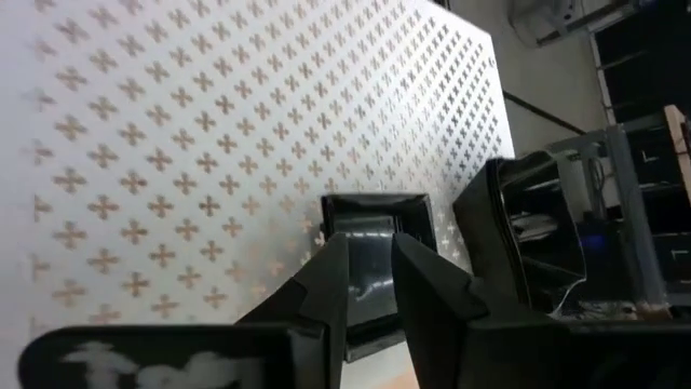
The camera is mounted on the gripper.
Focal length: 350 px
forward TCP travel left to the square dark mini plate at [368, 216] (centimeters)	4
